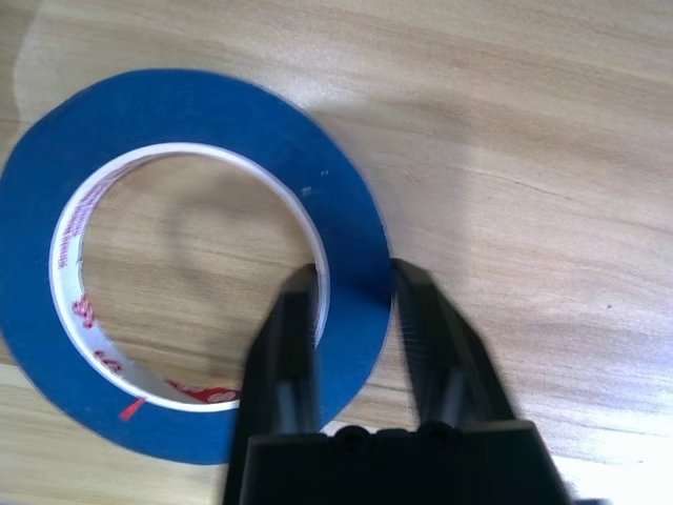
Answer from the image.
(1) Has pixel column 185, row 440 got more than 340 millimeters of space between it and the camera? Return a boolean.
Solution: false
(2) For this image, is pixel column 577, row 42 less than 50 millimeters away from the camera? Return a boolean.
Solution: false
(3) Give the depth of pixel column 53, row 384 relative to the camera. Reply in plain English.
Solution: About 140 millimeters.
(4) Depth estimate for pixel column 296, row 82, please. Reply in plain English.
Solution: Somewhere near 136 millimeters.
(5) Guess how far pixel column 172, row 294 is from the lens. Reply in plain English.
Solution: About 155 millimeters.
